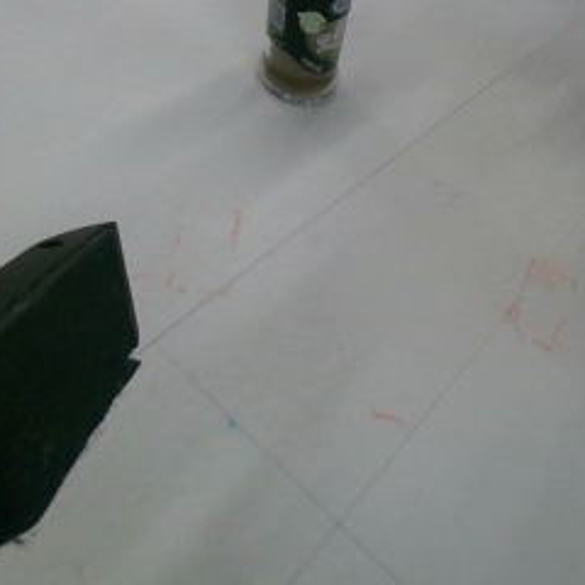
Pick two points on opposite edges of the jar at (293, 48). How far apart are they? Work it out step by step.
Actual span ≈ 3.6 cm
Endpoints: (265, 46), (341, 53)
Span in pixels = √((341 − 265)² + (53 − 46)²) = 76 px
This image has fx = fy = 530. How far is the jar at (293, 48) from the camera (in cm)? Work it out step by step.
Depth = focal length × actual span ÷ span in pixels = 530 × 3.6 ÷ 76 = 25.1 cm
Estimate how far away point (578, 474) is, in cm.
20.6
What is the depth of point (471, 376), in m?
0.216
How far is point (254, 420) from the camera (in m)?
0.187
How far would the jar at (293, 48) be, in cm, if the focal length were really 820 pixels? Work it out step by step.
Depth = focal length × actual span ÷ span in pixels = 820 × 3.6 ÷ 76 = 38.8 cm
